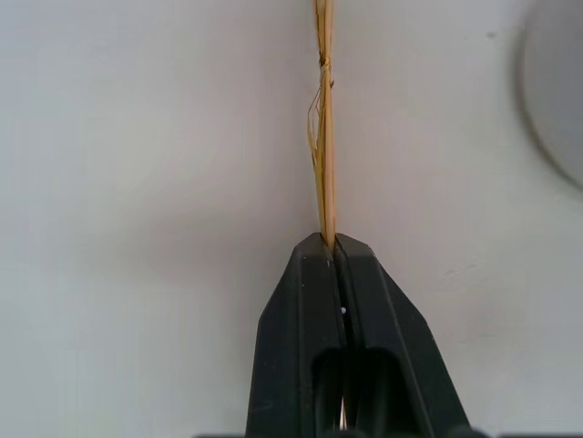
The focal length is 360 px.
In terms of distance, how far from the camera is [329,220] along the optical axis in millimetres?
98

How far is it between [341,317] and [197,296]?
0.05 m

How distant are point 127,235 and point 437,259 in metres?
0.10

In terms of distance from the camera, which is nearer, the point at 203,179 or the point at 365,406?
the point at 365,406

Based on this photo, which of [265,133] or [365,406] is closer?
[365,406]

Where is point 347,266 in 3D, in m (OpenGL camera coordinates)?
(0.012, -0.010, -0.075)

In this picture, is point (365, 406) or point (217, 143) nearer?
point (365, 406)

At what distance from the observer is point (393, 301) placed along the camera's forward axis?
2.68 inches

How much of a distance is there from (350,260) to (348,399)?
0.088 feet

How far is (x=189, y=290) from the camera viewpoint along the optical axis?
10.5 centimetres

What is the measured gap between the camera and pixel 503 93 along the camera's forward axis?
0.383 feet

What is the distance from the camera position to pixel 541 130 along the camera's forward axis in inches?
4.30

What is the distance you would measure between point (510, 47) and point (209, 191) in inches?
4.29

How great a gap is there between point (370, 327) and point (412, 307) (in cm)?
1.1

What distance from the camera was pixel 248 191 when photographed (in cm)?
10.7

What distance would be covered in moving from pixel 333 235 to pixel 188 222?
44 mm

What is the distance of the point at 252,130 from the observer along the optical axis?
4.23 inches

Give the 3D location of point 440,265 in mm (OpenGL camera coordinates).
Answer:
(47, -14, -111)

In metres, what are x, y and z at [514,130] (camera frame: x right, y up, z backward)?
(0.072, 0.029, -0.115)

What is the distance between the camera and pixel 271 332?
63 mm

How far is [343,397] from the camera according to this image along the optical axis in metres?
0.07
